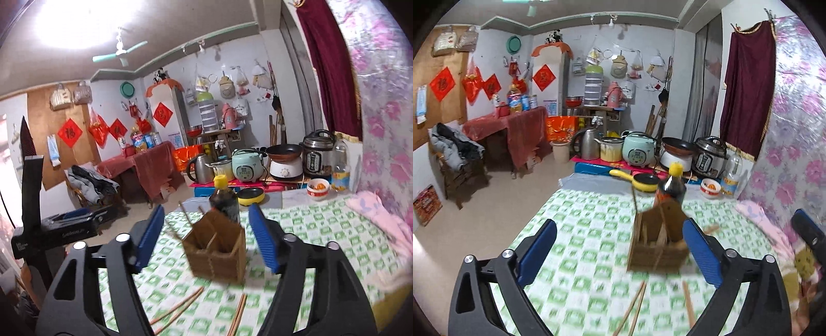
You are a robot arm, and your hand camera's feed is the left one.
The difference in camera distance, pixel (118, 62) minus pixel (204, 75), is -0.6 meters.
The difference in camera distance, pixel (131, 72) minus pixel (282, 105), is 0.4 meters.
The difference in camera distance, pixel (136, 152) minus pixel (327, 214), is 1.4 meters.
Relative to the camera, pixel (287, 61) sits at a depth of 1.7 meters.
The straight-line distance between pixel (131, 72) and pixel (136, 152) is 1.7 meters.
